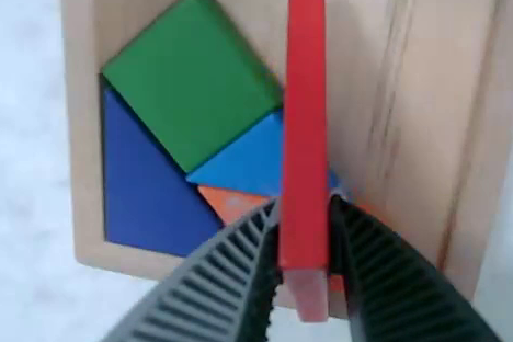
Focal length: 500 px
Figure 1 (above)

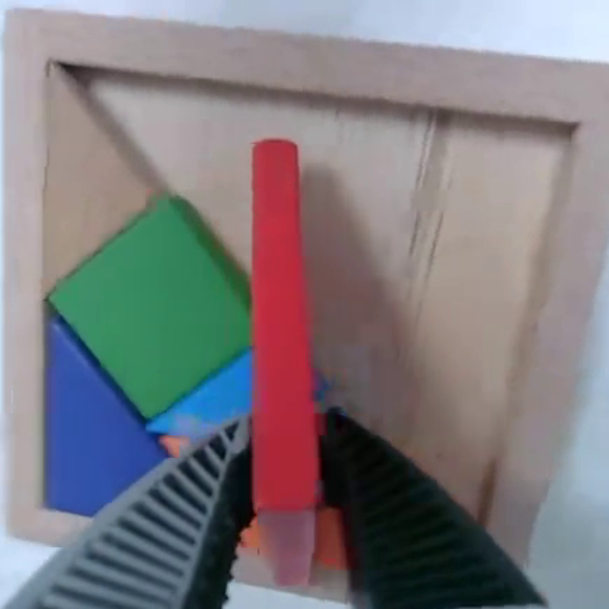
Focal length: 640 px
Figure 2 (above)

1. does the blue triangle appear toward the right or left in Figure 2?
left
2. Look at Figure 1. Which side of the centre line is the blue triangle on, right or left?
left
